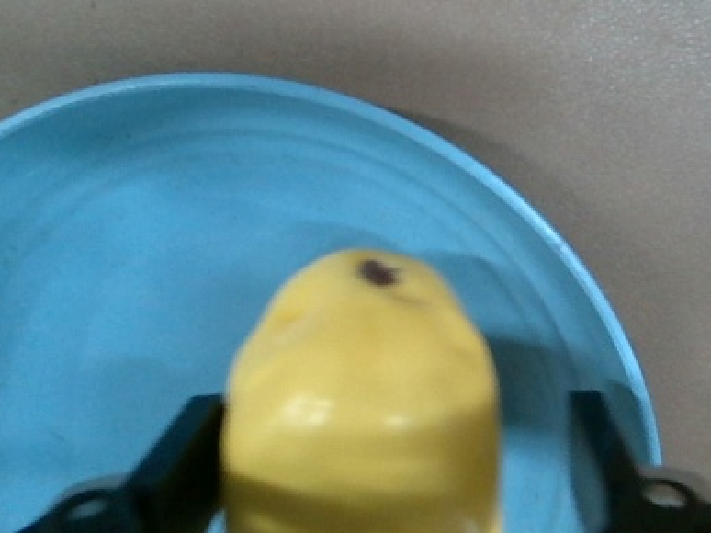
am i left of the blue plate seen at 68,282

no

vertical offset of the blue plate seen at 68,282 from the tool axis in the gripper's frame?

To bring the jaws onto the blue plate seen at 68,282 vertically in the wrist view, the gripper should travel 33 mm up.

